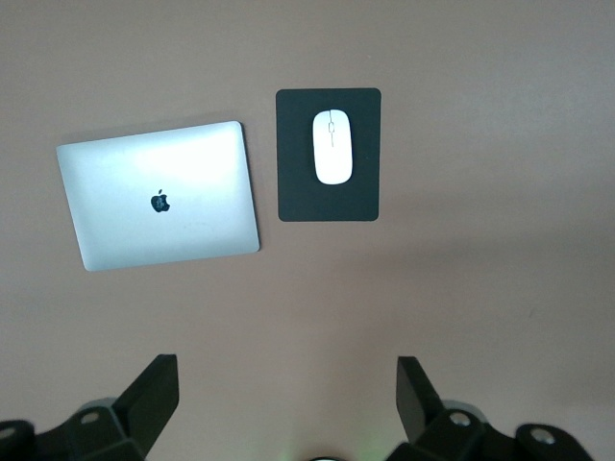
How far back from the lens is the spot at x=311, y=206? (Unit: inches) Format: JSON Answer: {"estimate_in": 24}
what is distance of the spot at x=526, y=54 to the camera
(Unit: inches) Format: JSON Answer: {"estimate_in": 22}
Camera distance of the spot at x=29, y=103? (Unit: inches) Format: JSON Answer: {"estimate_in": 23}
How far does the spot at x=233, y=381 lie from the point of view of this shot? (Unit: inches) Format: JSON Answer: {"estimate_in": 26}
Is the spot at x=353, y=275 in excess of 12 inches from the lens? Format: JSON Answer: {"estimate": true}
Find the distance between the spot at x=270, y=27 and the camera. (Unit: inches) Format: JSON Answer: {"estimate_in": 22}
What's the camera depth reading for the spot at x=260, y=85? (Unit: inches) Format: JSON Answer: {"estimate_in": 23}
